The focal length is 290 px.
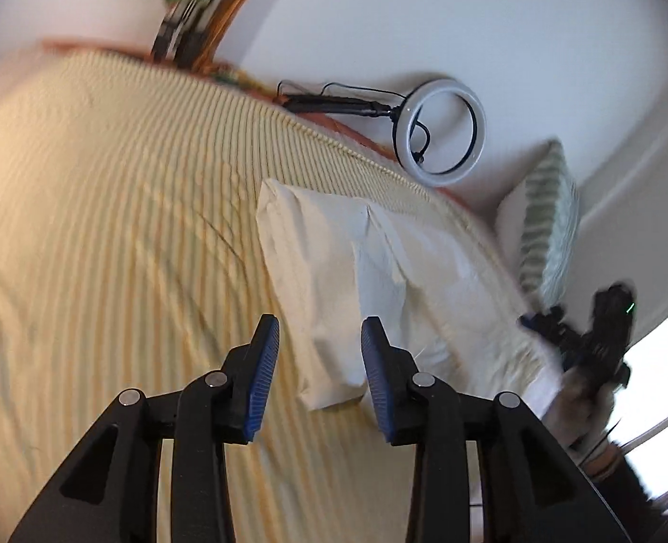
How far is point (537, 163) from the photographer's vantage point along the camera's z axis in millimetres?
743

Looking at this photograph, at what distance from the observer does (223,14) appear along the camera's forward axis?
0.279 metres

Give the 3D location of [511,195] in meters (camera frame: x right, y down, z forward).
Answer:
(0.587, -0.236, 0.820)

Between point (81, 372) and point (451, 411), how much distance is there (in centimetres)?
17.6

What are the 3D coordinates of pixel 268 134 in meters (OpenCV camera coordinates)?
(-0.083, -0.173, 0.338)

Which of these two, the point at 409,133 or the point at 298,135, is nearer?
the point at 298,135

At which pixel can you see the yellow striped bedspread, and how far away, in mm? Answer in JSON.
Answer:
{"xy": [103, 234], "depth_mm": 155}

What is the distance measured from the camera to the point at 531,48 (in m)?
0.418

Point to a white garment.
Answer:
(365, 282)

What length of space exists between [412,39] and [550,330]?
52.4 centimetres

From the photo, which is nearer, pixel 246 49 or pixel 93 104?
pixel 93 104

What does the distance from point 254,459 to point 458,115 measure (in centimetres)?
72.4

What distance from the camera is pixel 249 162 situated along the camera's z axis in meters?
0.287

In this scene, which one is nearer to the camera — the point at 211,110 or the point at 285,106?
the point at 211,110

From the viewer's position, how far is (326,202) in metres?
0.244

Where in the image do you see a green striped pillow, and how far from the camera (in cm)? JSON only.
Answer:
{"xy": [550, 220], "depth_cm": 72.6}

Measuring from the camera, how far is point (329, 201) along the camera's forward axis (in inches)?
9.76

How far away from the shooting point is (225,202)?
23.8 cm

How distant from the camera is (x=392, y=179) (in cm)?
49.7

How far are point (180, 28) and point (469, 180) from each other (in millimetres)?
820
